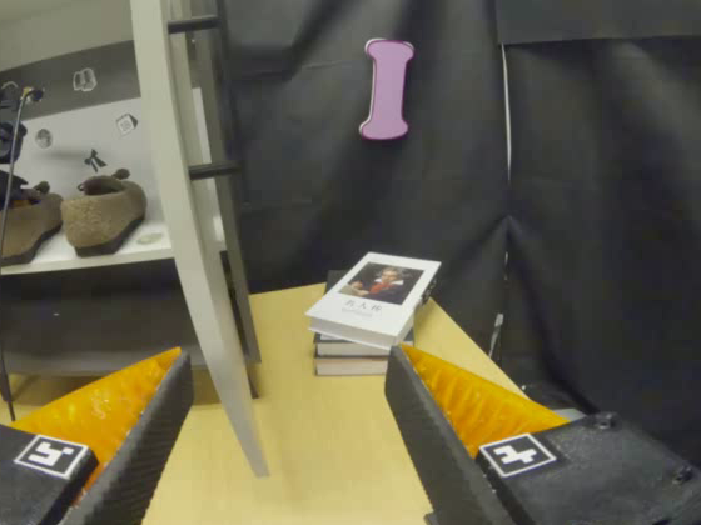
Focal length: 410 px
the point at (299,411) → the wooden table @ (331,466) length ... 131 millimeters.
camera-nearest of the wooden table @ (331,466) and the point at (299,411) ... The wooden table @ (331,466).
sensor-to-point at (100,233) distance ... 408 millimeters.
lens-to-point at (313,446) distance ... 527 millimeters.
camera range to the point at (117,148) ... 616 millimeters.
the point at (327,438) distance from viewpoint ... 542 millimeters.
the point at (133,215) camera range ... 492 millimeters.
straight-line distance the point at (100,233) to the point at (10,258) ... 143 millimeters.
